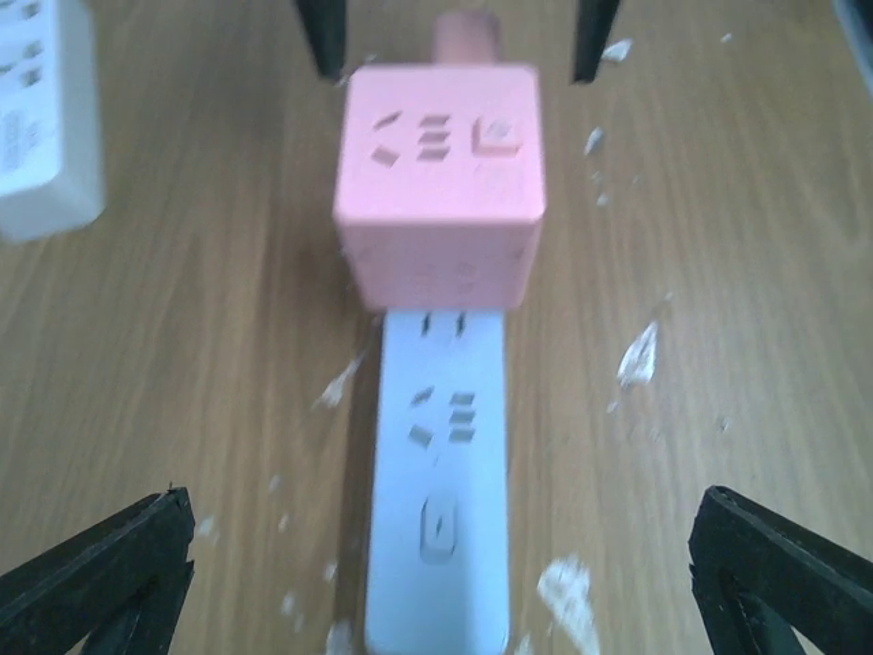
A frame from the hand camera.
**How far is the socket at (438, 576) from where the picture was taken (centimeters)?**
16.6 cm.

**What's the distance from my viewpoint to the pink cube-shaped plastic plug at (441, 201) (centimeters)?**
14.9 cm.

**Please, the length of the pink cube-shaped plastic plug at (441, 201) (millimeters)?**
101 mm.

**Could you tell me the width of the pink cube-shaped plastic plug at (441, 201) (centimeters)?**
5.8 cm.

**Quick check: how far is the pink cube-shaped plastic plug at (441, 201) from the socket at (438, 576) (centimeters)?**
11.3 cm.

